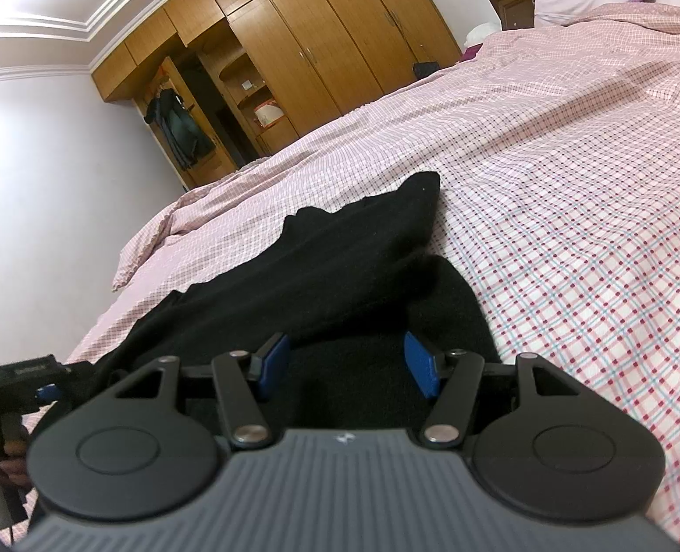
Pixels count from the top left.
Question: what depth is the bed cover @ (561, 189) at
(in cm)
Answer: 17.0 centimeters.

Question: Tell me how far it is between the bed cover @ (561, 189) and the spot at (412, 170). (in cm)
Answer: 19.6 centimeters.

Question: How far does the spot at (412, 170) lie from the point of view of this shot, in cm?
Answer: 34.5 centimeters.

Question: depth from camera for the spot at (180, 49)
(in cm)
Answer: 240.9 centimeters.

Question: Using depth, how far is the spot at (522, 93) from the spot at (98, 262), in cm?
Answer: 250.1 centimeters.

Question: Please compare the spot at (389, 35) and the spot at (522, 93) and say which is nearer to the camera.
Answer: The spot at (522, 93).

